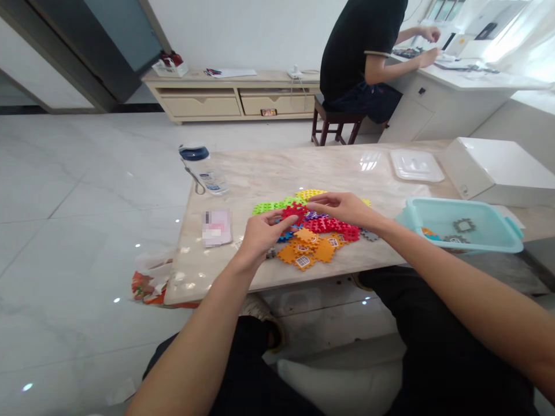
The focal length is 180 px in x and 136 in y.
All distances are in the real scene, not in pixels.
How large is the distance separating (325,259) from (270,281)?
151mm

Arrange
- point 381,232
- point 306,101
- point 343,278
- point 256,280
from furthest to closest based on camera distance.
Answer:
point 306,101, point 343,278, point 256,280, point 381,232

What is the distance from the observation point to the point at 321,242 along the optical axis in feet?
1.624

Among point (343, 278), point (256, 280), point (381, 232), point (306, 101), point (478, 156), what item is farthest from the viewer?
point (306, 101)

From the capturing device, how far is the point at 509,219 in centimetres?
38.5

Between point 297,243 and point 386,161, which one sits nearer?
point 297,243

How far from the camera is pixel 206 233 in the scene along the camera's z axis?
55.5cm

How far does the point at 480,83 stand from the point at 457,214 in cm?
80.8

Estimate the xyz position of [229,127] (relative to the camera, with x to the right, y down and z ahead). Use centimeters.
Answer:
(-41.8, -96.6, 173.3)

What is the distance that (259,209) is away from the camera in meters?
0.581

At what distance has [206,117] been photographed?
170.5cm

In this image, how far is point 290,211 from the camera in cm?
38.2

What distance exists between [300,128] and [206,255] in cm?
165.2

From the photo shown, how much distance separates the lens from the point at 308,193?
0.615 m

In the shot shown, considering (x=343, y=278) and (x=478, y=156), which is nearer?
(x=478, y=156)

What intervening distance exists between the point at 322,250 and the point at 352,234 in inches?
4.17

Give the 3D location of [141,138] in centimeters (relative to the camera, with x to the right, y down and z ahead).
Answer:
(-112.3, -77.7, 173.8)

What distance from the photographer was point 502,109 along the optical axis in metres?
0.716

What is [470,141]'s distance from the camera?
585 millimetres

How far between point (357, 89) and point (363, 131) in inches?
22.36

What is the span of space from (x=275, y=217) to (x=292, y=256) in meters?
0.170

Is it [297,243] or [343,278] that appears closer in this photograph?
[297,243]

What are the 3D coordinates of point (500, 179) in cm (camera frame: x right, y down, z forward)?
(69.1, -11.7, 45.9)
